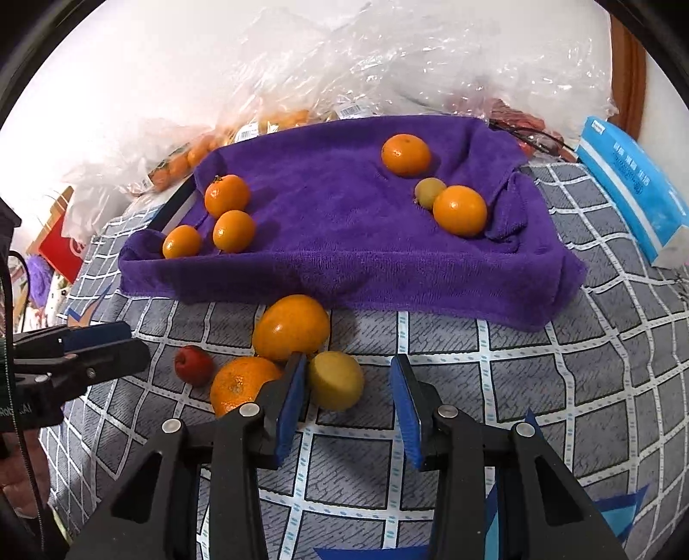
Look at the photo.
To push the orange at pixel [237, 384] off the farther of the photo's left and right edges, which side of it do I poke, left or right? Answer in JSON. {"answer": "left"}
Does a rightward nudge carry the orange at pixel [237, 384] toward the centre or away from the centre of the image? Answer in JSON. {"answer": "toward the centre"}
